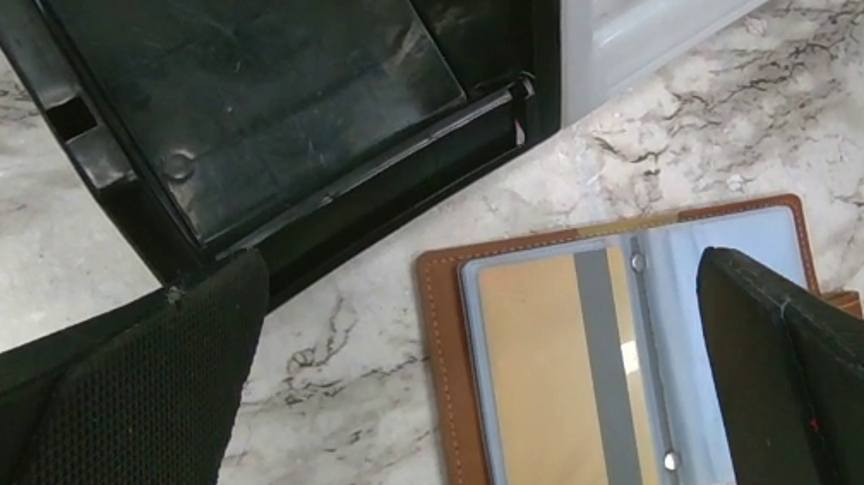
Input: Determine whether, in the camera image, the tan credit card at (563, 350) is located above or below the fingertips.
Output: The tan credit card at (563, 350) appears below the fingertips in the camera image.
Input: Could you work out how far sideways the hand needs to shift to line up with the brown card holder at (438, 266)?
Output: Looks like 1.9 cm to the left.
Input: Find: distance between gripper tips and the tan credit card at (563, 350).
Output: The tan credit card at (563, 350) is 11.0 cm away.
